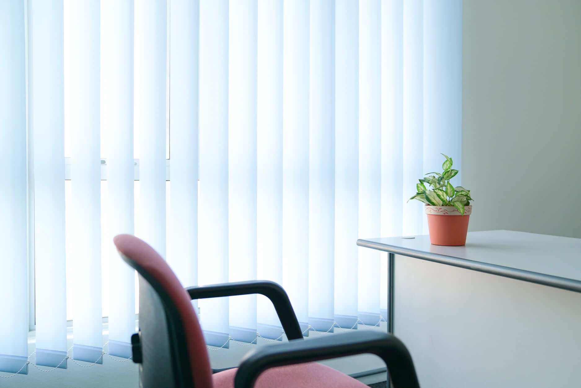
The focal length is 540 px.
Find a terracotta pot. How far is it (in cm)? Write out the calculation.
Location: (447, 224)
Edges: (426, 213), (465, 234)
Apparent size = √((465 − 426)² + (234 − 213)²) = 44 px
Physical size ≈ 11.9 cm
Depth = focal length × physical size ÷ apparent size = 540 × 11.9 ÷ 44 = 146.0 cm
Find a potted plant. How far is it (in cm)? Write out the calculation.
Location: (444, 206)
Edges: (442, 153), (452, 245)
Apparent size = √((452 − 442)² + (245 − 153)²) = 93 px
Physical size ≈ 24.7 cm
Depth = focal length × physical size ÷ apparent size = 540 × 24.7 ÷ 93 = 143.4 cm
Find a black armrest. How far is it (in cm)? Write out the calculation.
Location: (255, 288)
Edges: (186, 288), (295, 315)
Apparent size = √((295 − 186)² + (315 − 288)²) = 112 px
Physical size ≈ 25.6 cm
Depth = focal length × physical size ÷ apparent size = 540 × 25.6 ÷ 112 = 123.4 cm
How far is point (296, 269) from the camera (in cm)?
186.3
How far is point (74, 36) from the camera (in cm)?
158.3
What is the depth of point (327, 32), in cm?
191.4
